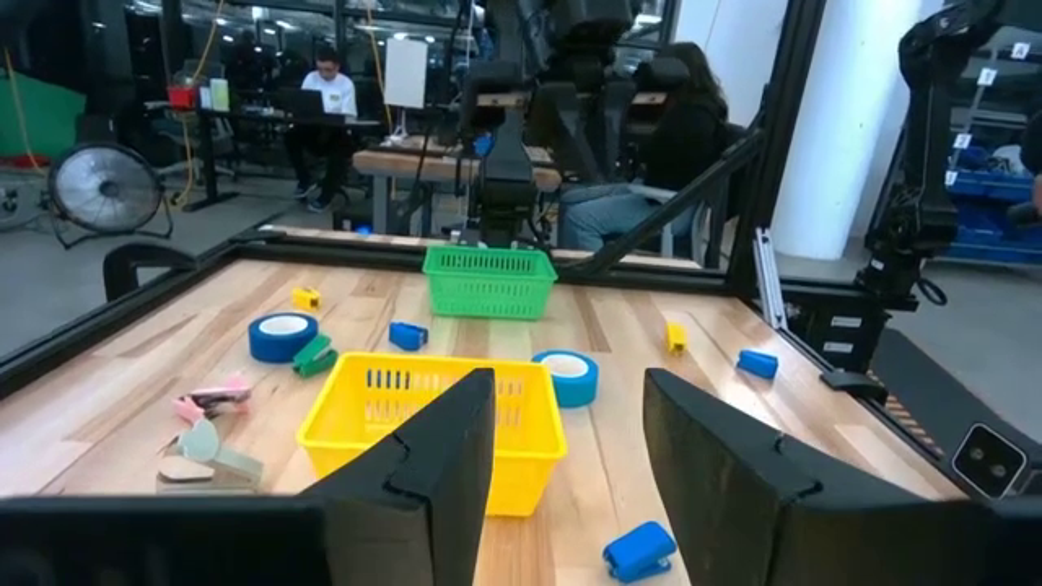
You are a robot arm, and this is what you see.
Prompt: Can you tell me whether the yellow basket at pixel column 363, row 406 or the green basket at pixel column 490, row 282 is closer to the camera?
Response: the yellow basket

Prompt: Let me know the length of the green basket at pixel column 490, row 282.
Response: 14.1 centimeters

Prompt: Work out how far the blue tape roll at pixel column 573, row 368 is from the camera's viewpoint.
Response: 47.1 centimeters

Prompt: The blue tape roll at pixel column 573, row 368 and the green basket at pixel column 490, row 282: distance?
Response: 17.2 centimeters

